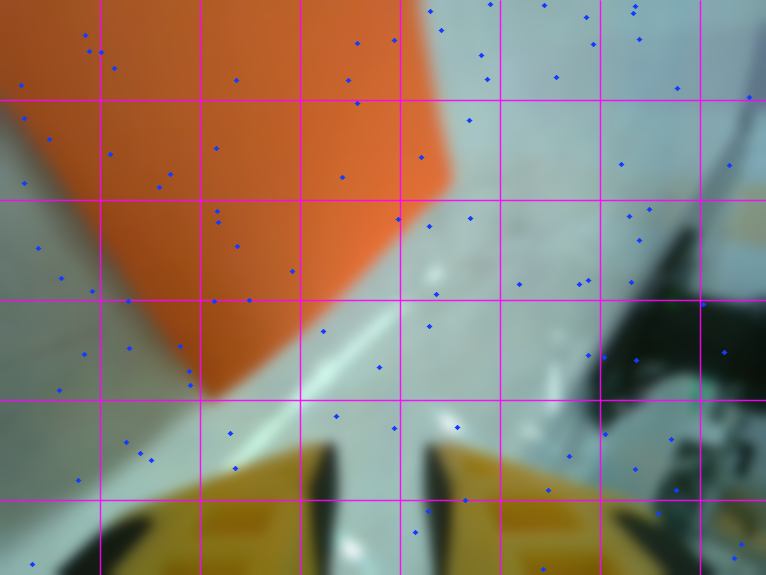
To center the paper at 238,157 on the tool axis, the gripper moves 3 cm left and 5 cm up.
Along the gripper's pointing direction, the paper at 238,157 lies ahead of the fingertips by 3 cm.
